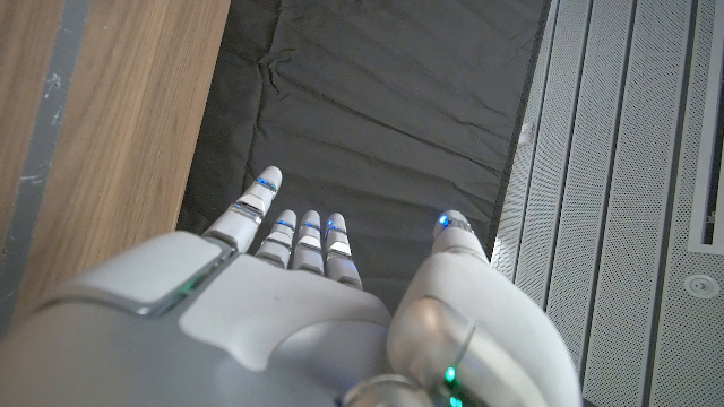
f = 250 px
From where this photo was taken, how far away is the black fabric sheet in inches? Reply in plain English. Seen from the camera, the black fabric sheet lies at a depth of 25.9 inches.
